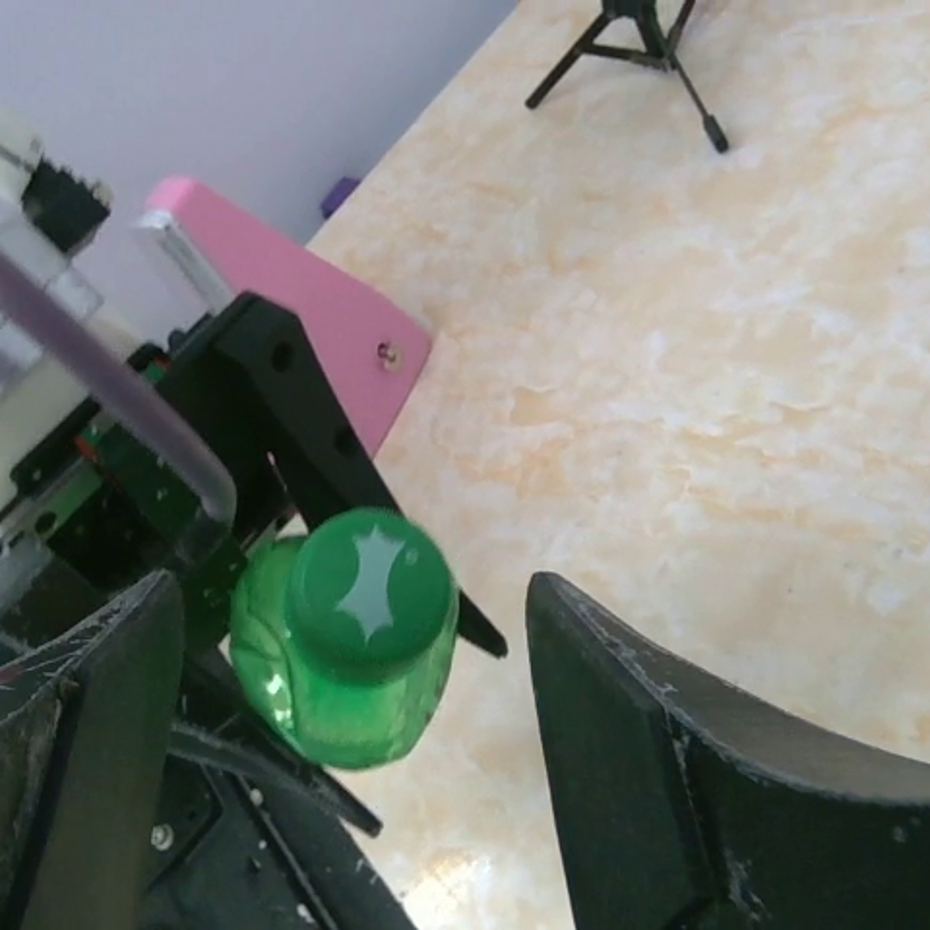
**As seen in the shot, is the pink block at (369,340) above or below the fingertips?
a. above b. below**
a

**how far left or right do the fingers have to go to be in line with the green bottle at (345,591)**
Left: 0.2 cm

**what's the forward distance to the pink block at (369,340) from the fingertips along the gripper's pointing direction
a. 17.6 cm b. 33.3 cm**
b

